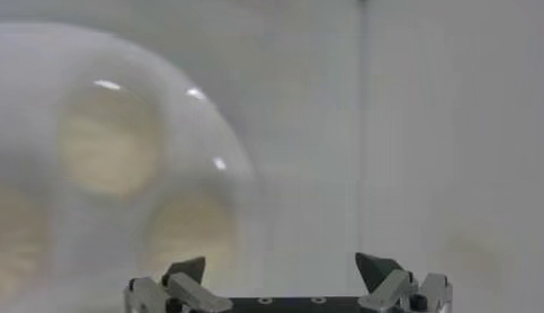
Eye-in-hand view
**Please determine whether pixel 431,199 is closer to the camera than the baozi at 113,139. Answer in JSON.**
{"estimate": false}

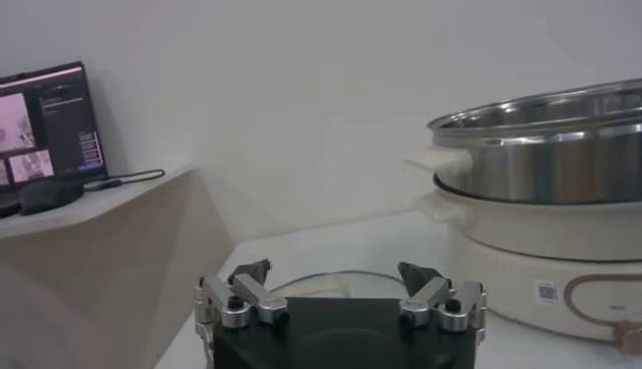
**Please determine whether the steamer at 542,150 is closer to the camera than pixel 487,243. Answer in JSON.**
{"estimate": true}

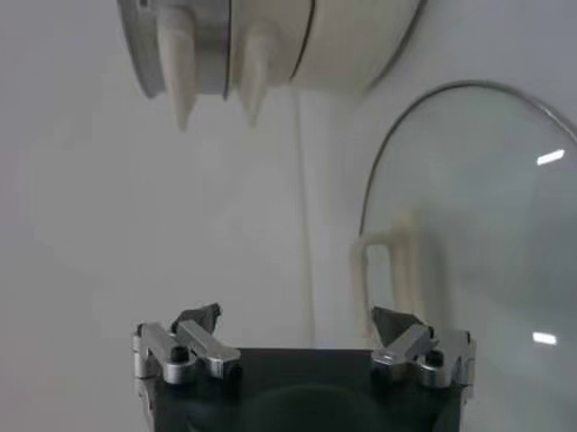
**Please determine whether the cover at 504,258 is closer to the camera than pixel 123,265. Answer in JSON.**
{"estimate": true}

